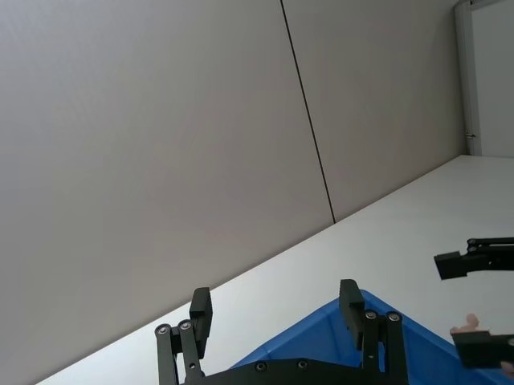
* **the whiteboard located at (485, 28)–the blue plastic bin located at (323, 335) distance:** 28.9 inches
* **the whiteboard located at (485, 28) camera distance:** 26.4 inches
